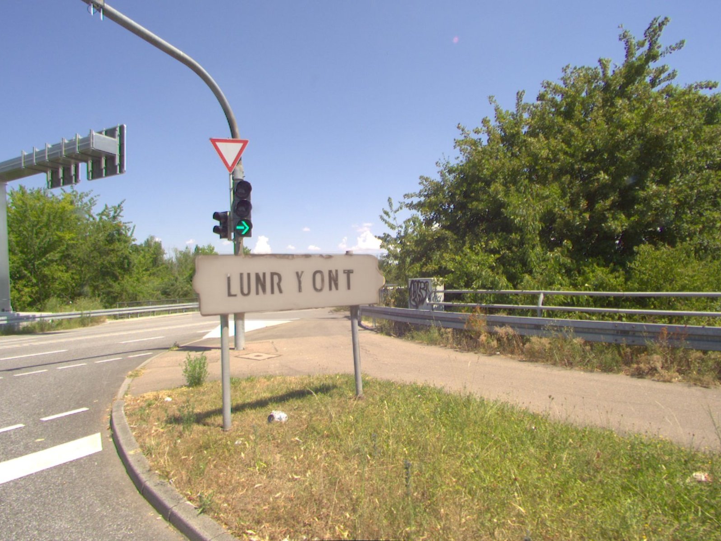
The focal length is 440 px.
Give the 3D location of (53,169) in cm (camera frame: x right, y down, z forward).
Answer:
(-1470, -465, 2109)

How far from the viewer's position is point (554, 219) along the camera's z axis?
33.6ft

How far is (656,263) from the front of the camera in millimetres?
7451

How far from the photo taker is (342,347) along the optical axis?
9068 mm

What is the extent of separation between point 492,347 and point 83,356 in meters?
8.72

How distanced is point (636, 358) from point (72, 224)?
36.9 m

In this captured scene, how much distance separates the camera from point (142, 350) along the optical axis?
1023cm

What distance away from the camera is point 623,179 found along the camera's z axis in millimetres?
9066

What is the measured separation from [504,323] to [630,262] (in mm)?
3117

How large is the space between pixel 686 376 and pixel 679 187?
412 centimetres

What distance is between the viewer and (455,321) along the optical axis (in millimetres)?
8971

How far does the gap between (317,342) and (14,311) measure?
21.6 m

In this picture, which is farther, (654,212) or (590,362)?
(654,212)

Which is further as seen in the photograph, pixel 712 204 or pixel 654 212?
pixel 712 204

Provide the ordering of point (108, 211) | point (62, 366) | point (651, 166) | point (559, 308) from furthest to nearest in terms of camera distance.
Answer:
point (108, 211), point (651, 166), point (62, 366), point (559, 308)

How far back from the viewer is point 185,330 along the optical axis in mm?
16479

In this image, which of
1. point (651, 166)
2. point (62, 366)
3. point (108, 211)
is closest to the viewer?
point (62, 366)

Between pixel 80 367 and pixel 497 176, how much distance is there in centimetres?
992

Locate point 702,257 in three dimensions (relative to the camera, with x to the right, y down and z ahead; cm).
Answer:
(676, -25, 884)

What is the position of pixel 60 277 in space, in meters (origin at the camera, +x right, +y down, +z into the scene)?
(-20.66, 0.43, 30.16)

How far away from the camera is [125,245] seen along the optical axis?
33.8m

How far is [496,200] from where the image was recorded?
10.3 m

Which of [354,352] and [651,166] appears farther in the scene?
[651,166]
